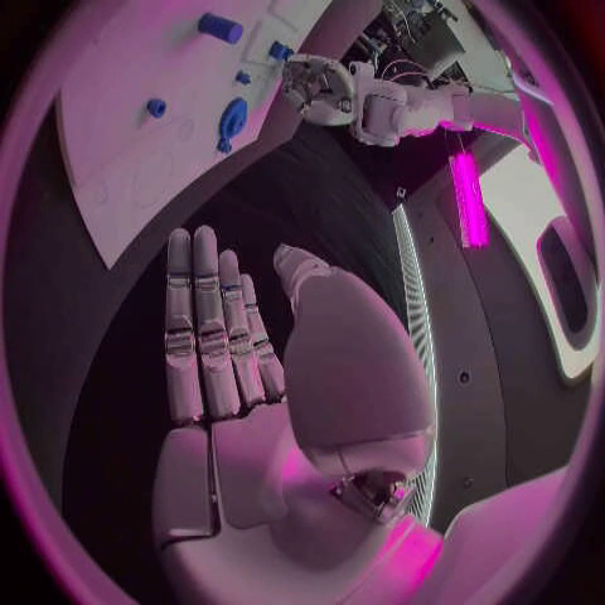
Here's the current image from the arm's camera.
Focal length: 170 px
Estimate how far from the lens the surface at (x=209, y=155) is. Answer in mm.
That's 230mm.

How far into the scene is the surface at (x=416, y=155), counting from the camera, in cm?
Its depth is about 209.4cm.

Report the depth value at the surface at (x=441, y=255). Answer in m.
It's 1.568m away.

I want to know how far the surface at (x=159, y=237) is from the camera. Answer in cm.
The camera is 23.9cm from the surface at (x=159, y=237).

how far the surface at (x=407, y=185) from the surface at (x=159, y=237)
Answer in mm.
Straight line: 3614mm.

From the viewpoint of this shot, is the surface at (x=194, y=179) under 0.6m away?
yep

